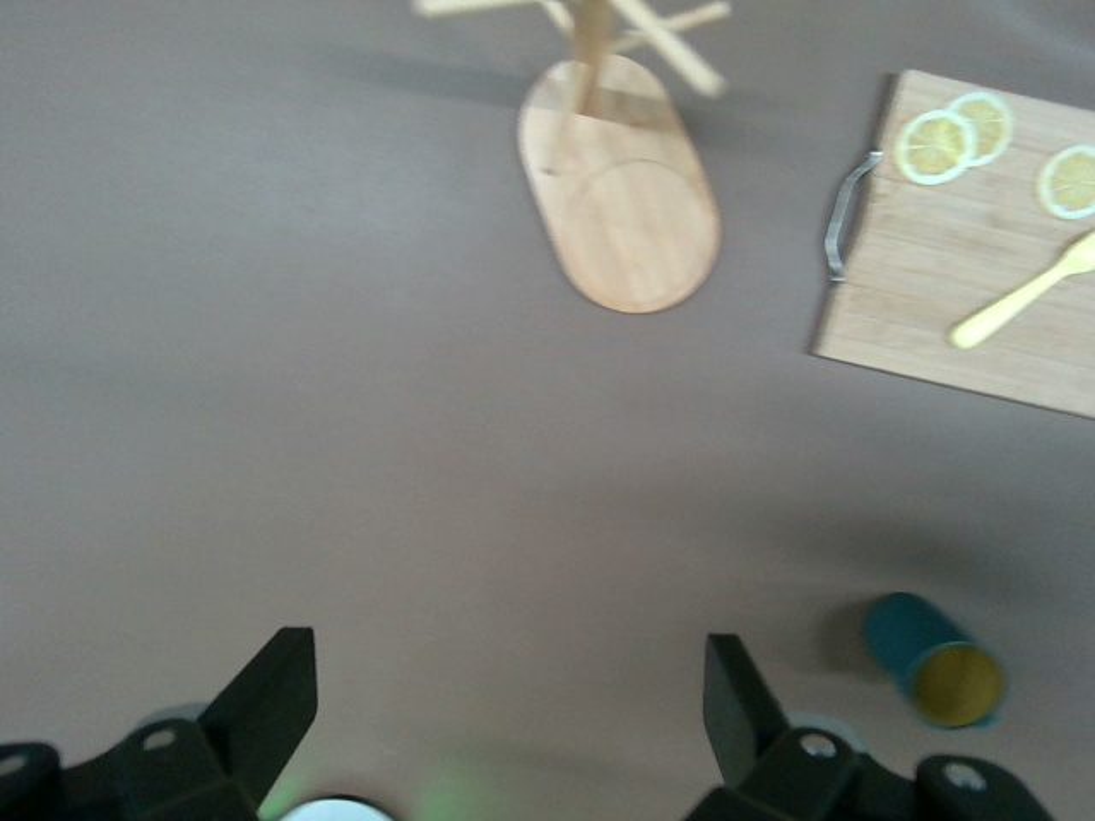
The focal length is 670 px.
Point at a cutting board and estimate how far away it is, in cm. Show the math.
Position in the image: (933, 252)
Opposite edges: (954, 385), (1019, 96)
Size in the image = √((1019 − 954)² + (385 − 96)²) = 296 px
Real size ≈ 23.9 cm
Depth = focal length × real size / size in the image = 670 × 23.9 / 296 = 54.1 cm
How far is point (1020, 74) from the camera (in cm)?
54.0
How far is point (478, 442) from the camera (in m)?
0.619
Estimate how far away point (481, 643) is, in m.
0.658
